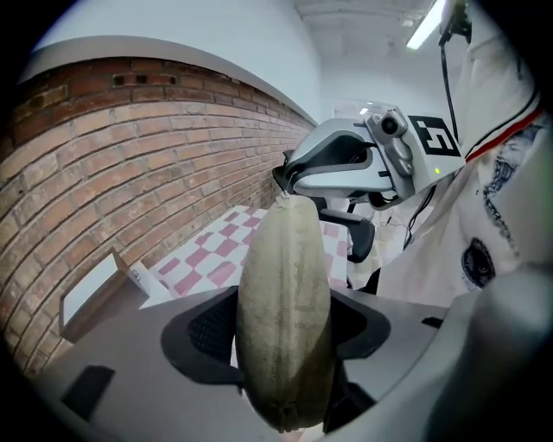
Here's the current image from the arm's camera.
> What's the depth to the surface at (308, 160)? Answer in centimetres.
11.3 centimetres
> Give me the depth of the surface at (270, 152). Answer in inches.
38.2 inches
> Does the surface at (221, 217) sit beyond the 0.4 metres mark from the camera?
yes
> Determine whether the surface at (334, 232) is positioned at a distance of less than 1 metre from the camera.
yes
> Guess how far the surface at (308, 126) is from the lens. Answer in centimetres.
180.8 centimetres
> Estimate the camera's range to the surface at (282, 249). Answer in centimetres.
9.9 centimetres
